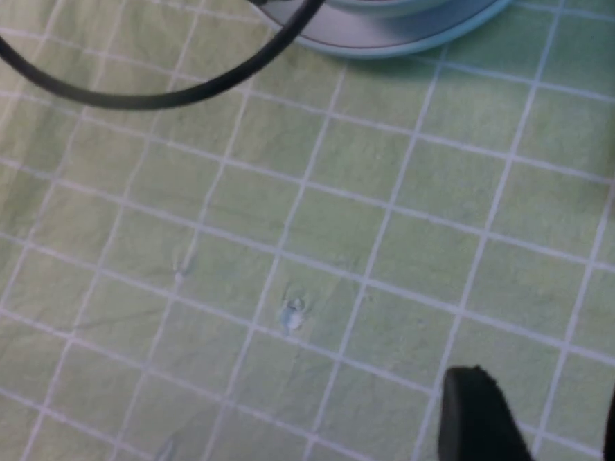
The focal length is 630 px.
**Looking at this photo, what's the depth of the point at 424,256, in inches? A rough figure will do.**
12

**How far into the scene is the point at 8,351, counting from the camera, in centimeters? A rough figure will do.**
35

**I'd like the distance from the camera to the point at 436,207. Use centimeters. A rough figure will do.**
31

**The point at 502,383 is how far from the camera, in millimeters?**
285

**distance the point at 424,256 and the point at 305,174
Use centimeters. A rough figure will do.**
8

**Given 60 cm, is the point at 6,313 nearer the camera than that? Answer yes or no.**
yes

